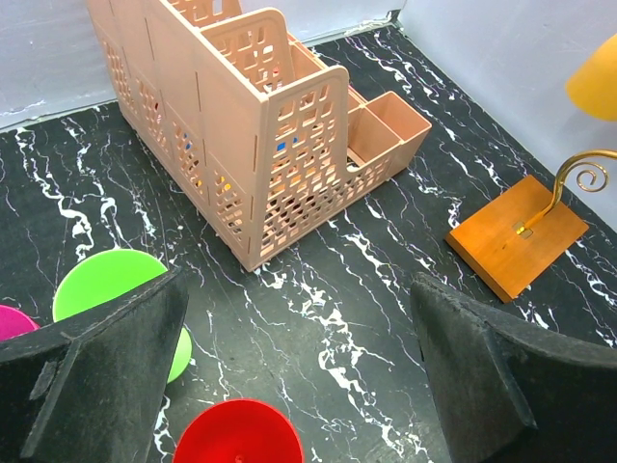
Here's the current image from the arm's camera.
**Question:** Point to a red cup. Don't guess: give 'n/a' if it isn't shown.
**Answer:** (x=236, y=434)

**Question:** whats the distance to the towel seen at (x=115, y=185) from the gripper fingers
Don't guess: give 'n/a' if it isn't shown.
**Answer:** n/a

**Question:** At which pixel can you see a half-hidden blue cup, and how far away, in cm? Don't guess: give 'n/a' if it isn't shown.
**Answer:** n/a

